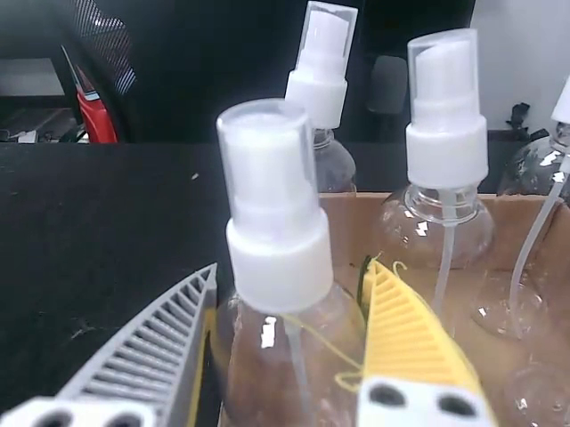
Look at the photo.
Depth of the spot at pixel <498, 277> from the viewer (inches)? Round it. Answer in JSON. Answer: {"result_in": 9}
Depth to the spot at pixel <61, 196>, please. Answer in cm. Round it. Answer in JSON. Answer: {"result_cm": 35}
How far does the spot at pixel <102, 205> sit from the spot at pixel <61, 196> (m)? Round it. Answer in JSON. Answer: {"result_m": 0.04}
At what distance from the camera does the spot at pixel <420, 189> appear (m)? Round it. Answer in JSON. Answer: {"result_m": 0.14}
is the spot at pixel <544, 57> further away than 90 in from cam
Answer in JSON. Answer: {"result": false}
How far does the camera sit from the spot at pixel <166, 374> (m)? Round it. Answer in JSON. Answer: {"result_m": 0.09}
